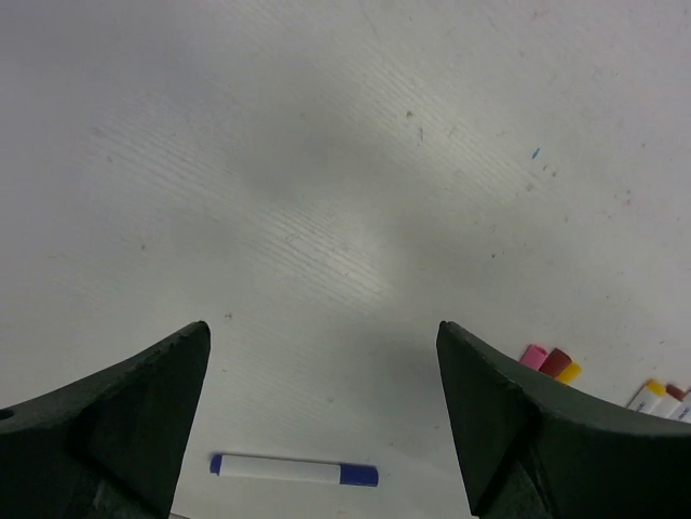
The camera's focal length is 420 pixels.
Q1. Please tell me the depth of the point at (59, 430) as seen from the camera. Use inches. Use a full sentence.
A1. The camera sees the point at (59, 430) at a depth of 2.7 inches.

Q2. I'd like the distance from the camera to the point at (260, 315). Use inches. Use a full sentence.
A2. In this image, the depth of the point at (260, 315) is roughly 10.0 inches.

Q3. When you look at this photo, can you tell me which of the two, the point at (48, 18) or the point at (170, 332), is positioned farther away from the camera that took it? Use a full sentence.
A3. Looking at the point at (48, 18) and the point at (170, 332), the one further back is the point at (170, 332).

Q4. Tell me if the point at (544, 305) is nearer to the camera than 20 inches.
A4. yep

Q5. Under 5 inches from the camera, the point at (388, 186)?
A5. nope

Q6. How far are the point at (59, 430) and the point at (170, 332) from each other? Use inches. Use a full sentence.
A6. Measured in 3D, the distance from the point at (59, 430) to the point at (170, 332) is 7.6 inches.

